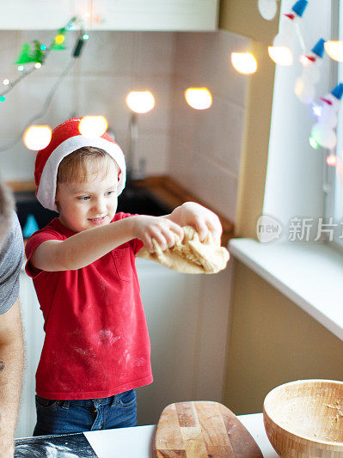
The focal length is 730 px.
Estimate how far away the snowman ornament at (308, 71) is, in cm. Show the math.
Edge pixels: (319, 39), (306, 103)
Physical size ≈ 17.6 cm
Size in pixels = √((319 - 306)² + (103 - 39)²) = 65 px
Distance = focal length × physical size / size in pixels = 730 × 17.6 / 65 = 197.7 cm
